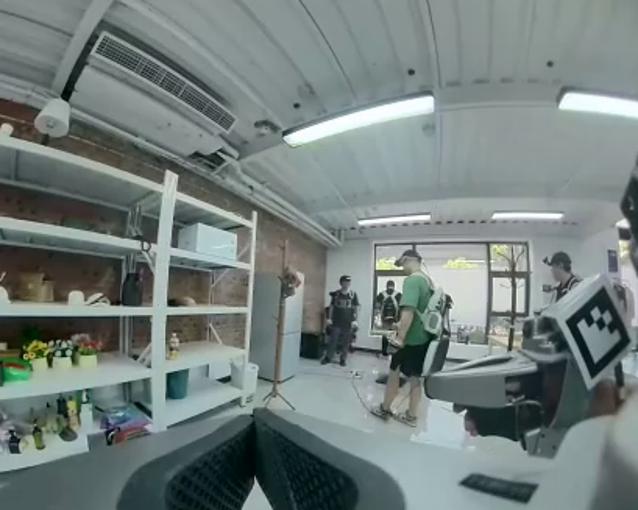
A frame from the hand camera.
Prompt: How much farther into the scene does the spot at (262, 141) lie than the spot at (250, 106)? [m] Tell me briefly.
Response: By about 0.39 metres.

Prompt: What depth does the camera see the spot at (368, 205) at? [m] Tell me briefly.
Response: It's 3.98 metres away.

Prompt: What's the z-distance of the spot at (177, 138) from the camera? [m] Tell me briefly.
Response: I'd estimate 1.82 metres.

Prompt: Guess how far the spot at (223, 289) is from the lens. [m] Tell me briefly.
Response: Roughly 2.70 metres.

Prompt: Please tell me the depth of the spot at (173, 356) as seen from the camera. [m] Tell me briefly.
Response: Maybe 1.40 metres.

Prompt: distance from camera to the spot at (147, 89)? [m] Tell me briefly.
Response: Depth: 1.32 metres.

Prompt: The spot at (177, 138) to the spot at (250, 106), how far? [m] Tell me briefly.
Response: 0.74 metres or so.

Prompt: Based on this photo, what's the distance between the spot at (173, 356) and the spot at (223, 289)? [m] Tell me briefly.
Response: They're about 1.35 metres apart.

